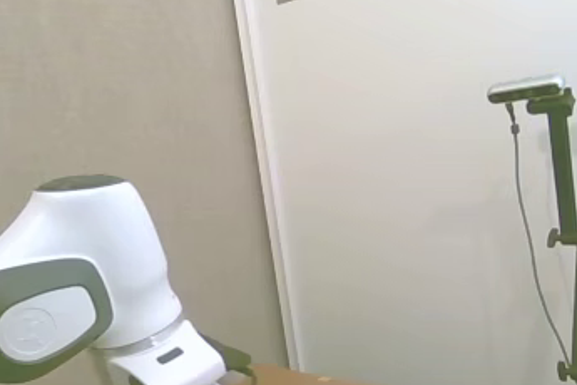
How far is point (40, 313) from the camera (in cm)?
46.3
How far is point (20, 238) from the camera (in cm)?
47.9
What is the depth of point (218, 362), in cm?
53.6
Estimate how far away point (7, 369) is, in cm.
46.2
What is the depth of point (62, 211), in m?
0.488
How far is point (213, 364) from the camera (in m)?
0.533
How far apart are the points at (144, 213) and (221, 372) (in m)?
0.143
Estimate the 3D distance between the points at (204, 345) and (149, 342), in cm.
4.5
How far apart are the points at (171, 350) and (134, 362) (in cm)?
3.0
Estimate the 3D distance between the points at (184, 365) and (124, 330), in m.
0.057
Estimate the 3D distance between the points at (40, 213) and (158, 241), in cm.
9.3
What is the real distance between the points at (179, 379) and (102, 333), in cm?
6.8
